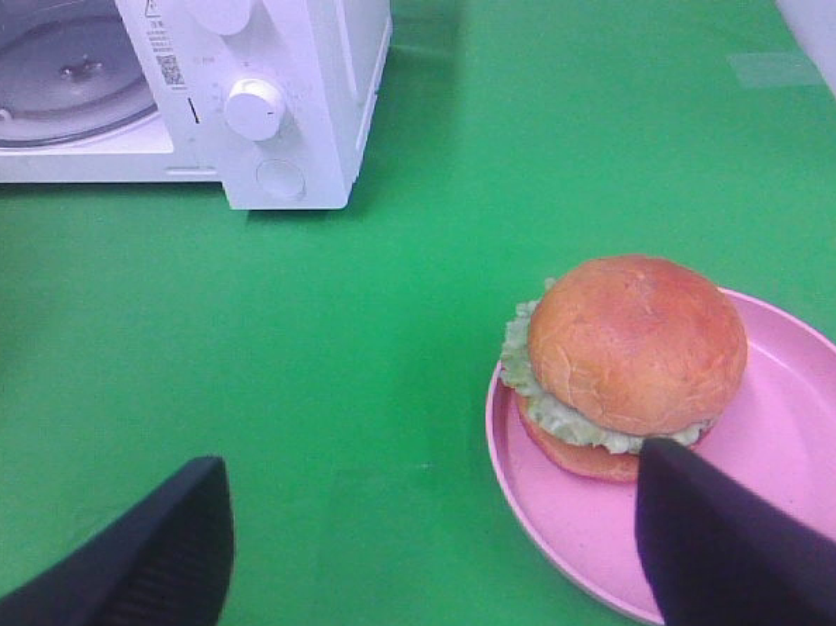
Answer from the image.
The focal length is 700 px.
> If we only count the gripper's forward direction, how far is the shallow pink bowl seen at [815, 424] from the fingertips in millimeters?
239 millimeters
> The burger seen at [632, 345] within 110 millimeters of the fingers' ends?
no
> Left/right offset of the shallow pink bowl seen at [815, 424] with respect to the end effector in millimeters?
right: 223 millimeters
